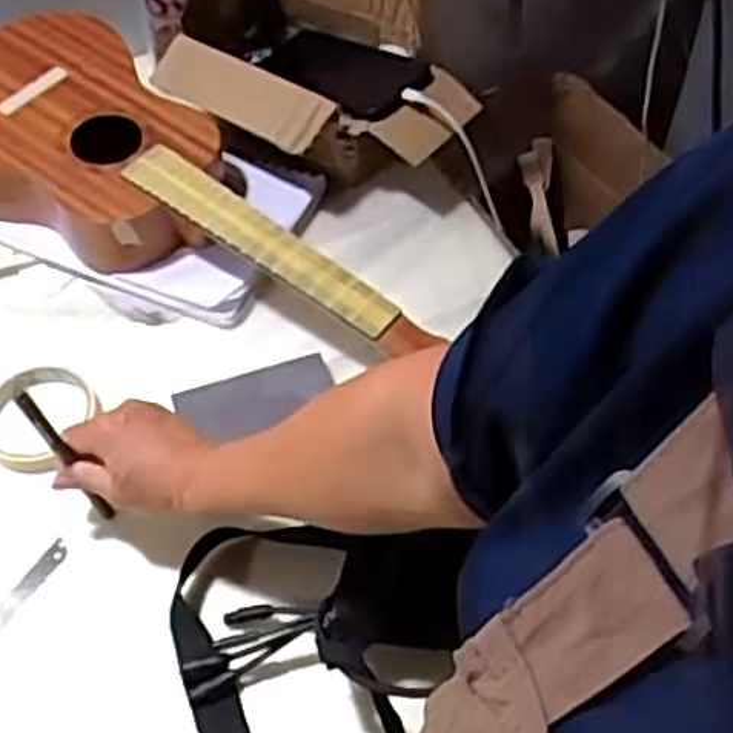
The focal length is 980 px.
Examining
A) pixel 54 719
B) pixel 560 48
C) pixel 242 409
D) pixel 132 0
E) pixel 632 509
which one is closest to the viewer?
pixel 632 509

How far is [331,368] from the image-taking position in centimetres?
77.6

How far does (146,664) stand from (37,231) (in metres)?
0.398

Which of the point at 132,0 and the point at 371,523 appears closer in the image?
the point at 371,523

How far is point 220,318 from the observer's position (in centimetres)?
79.3

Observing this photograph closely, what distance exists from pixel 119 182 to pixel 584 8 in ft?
1.716

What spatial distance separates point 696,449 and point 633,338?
0.140 feet

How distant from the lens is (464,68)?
1010 mm

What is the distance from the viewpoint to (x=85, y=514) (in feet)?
2.287

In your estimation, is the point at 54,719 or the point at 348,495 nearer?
the point at 348,495

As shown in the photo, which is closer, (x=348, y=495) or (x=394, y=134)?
(x=348, y=495)

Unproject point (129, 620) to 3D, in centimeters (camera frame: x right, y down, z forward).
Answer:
(-15.9, 17.0, 64.8)

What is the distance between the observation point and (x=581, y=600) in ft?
0.800

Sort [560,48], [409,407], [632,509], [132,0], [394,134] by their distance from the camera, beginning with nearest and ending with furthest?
[632,509], [409,407], [394,134], [132,0], [560,48]

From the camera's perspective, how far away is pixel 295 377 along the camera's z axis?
748 millimetres

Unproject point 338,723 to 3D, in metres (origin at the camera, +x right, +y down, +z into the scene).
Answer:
(-0.017, 0.222, 0.602)

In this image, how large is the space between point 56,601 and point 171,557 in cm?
8.1

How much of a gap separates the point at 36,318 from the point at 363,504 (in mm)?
427

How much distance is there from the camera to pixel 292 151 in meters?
0.820

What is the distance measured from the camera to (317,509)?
0.503 meters

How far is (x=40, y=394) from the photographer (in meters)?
0.766

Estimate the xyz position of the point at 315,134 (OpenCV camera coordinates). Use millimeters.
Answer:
(-42, -191, 809)

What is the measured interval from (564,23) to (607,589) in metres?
0.886
